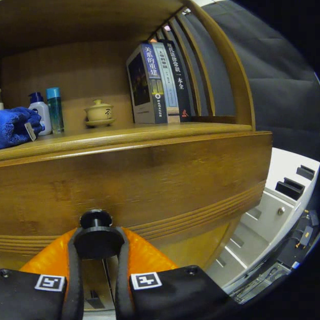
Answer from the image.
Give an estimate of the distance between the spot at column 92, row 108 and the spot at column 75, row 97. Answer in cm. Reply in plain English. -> Straight line: 10.9 cm.
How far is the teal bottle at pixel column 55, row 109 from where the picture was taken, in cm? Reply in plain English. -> Depth: 33.2 cm.
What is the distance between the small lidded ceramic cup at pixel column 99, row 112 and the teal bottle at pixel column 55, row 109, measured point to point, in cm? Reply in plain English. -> My estimate is 11.2 cm.
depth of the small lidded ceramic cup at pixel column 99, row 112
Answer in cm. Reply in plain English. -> Its depth is about 37.5 cm.
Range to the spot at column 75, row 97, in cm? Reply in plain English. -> The spot at column 75, row 97 sits about 41.0 cm away.
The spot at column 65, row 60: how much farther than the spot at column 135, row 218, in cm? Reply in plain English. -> It's 19.6 cm farther away.
